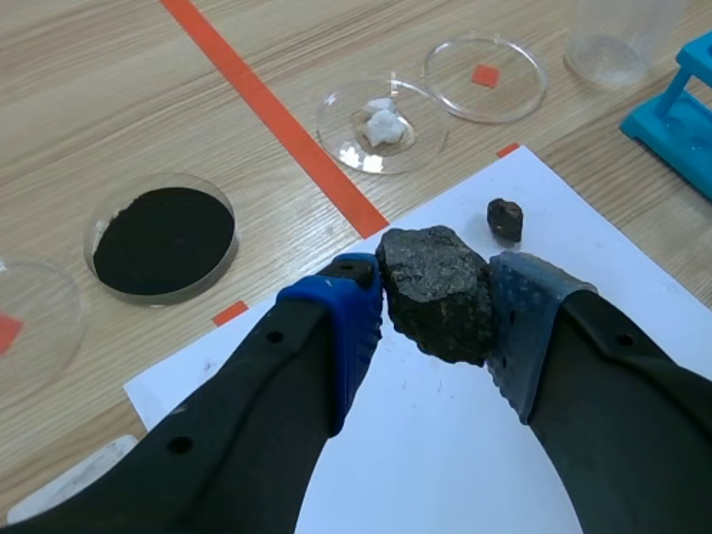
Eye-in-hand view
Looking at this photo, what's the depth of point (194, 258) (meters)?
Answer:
Point (194, 258) sits about 0.329 m away.
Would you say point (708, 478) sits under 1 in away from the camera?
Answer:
Nope
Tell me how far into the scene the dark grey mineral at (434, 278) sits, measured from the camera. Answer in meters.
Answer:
0.125 m.
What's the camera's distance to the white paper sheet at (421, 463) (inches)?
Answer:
Its depth is about 10.7 in.
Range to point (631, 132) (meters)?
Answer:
0.388 m from the camera.
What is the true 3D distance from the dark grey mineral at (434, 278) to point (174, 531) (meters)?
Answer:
approx 0.079 m
